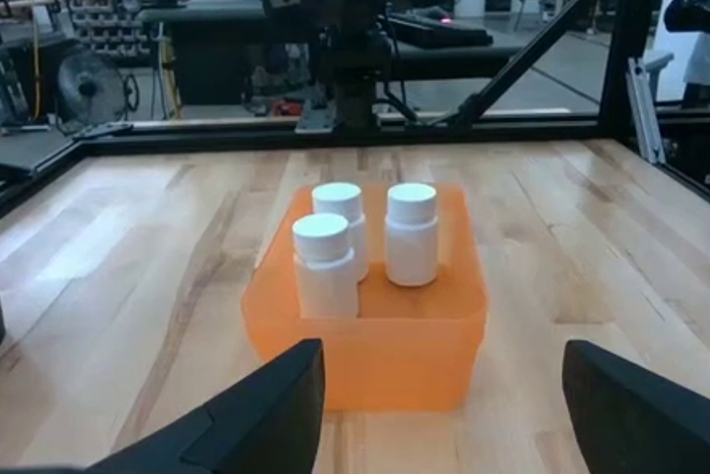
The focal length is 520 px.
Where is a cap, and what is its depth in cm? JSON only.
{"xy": [411, 195], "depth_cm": 37.1}
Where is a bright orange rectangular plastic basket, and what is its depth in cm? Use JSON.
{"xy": [400, 352], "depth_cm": 26.8}
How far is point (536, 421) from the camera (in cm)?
29.1
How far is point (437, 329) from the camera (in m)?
0.260
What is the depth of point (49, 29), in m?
3.273
